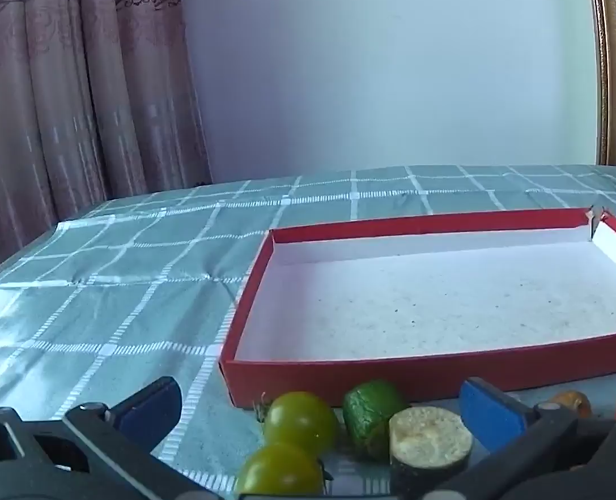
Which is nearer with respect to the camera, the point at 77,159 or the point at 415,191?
the point at 415,191

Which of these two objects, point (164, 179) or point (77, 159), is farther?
point (164, 179)

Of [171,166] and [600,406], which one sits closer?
[600,406]

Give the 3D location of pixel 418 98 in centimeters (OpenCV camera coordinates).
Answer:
(30.7, -43.1, 111.4)

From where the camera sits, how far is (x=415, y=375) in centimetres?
19.6

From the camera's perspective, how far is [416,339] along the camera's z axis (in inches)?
10.10

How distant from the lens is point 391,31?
1.060 m

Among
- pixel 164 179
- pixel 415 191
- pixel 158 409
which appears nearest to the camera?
pixel 158 409

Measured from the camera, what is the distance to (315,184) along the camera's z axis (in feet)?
2.127

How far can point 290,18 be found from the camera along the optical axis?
113.7cm

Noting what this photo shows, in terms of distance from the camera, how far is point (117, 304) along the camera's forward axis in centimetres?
35.0

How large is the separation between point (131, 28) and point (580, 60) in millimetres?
1283

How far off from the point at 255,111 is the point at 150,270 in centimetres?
100.4

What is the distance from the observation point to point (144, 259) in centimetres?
44.1

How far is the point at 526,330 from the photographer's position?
9.79 inches

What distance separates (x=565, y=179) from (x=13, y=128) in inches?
43.61

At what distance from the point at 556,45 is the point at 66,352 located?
4.029 ft

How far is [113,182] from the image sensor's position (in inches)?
41.39

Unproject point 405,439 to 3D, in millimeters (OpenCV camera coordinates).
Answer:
(38, 73, 149)

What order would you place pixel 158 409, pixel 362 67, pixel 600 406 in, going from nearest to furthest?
pixel 158 409
pixel 600 406
pixel 362 67

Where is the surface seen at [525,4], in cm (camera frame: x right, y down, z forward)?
(57.4, -67.5, 88.9)

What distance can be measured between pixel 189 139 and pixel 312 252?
3.758ft

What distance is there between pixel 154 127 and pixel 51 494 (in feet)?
4.316
